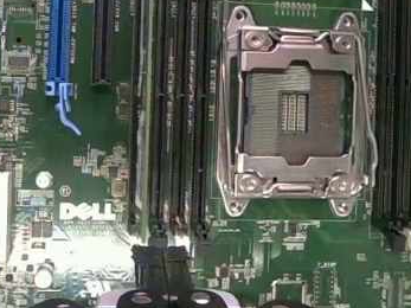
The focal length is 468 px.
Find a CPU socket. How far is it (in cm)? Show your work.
Position in the image: (296, 109)
Opposite edges: (297, 29), (297, 197)
Span in pixels = 197 - 29 = 168 px
True span ~ 8.4 cm
Distance from the camera = focal length * true span / span in pixels = 468 * 8.4 / 168 = 23.4 cm
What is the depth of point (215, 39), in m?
0.233
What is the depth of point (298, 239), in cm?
23.6
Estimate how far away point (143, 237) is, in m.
0.223
